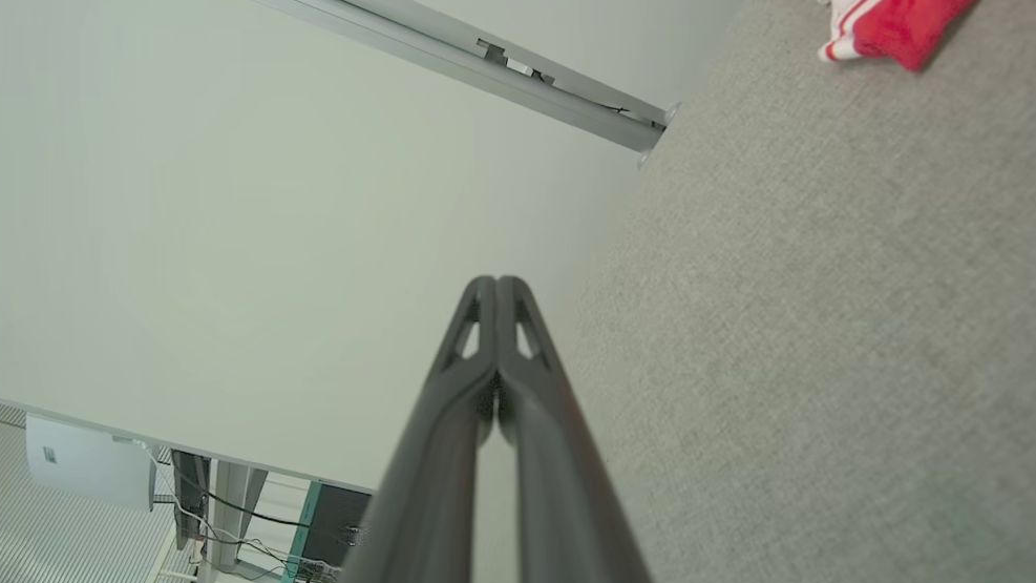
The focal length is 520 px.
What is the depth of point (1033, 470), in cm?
11.6
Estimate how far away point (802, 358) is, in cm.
18.8
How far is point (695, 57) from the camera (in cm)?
62.8
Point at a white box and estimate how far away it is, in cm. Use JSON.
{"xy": [91, 462], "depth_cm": 110.7}
